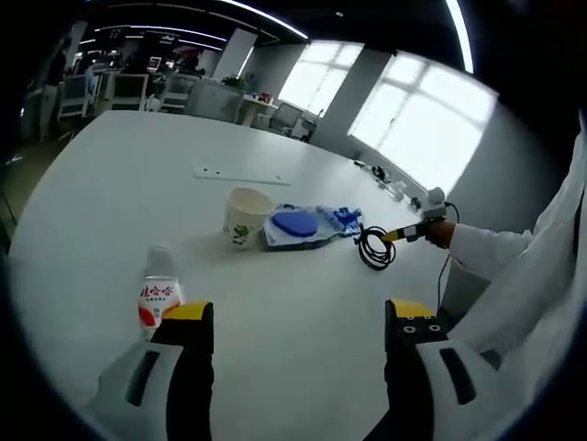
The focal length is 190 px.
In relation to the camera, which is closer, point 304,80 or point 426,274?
point 426,274

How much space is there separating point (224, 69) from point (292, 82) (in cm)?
224.0

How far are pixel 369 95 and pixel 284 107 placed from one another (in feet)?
4.553

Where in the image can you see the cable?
(373, 248)

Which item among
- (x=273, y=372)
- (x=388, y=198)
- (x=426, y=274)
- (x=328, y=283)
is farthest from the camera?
(x=388, y=198)

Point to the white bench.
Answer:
[119, 184]

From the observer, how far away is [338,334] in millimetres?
247

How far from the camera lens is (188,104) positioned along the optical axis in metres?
1.116

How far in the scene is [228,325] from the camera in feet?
0.637

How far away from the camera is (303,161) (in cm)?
86.5

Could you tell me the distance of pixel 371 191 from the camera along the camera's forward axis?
1.044 metres

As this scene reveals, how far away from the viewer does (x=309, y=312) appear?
0.262 m

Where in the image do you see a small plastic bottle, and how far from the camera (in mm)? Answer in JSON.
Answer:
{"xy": [159, 292], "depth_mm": 134}

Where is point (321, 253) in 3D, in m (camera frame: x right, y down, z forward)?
(0.045, 0.071, 0.391)

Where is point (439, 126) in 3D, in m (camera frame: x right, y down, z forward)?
(1.755, -1.149, 1.745)

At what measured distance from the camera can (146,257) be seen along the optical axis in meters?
0.199

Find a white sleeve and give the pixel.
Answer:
(495, 262)

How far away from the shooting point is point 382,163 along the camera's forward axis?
2.372 m

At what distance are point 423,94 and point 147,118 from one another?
9.567ft

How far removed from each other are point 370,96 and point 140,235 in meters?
3.132

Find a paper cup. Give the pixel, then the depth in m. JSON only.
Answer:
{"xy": [246, 217], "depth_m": 0.254}

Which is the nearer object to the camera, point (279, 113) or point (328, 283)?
point (328, 283)
